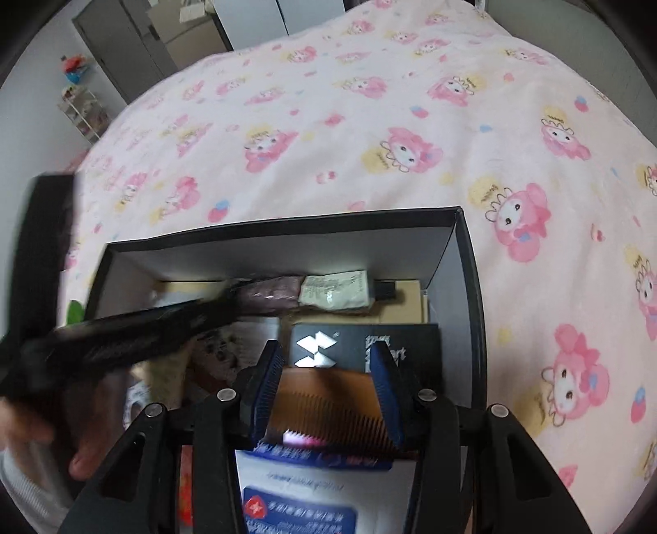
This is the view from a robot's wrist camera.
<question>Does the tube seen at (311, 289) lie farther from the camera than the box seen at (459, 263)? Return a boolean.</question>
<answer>true</answer>
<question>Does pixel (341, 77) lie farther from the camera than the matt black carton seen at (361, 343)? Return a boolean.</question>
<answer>true</answer>
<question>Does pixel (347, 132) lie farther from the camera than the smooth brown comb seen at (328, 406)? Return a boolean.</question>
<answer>true</answer>
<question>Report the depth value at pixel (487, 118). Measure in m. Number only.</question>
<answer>0.228</answer>
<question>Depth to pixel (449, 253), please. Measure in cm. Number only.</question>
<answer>14.0</answer>
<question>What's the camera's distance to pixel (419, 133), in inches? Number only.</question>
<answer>10.4</answer>
